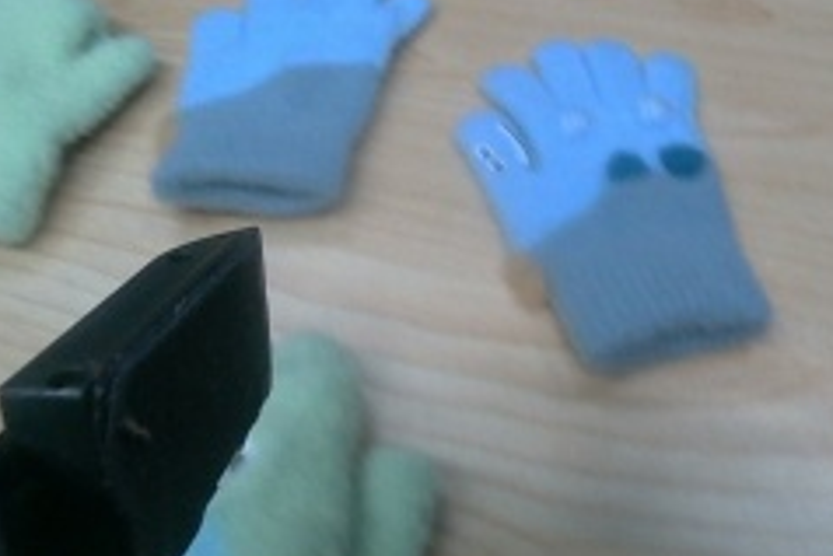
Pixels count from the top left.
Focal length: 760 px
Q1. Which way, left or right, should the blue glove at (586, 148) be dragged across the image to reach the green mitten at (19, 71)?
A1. Left.

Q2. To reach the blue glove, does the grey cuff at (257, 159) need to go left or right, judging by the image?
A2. Right.

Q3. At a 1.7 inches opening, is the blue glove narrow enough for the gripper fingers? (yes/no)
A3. No.

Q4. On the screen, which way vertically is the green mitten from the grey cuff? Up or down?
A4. Up.

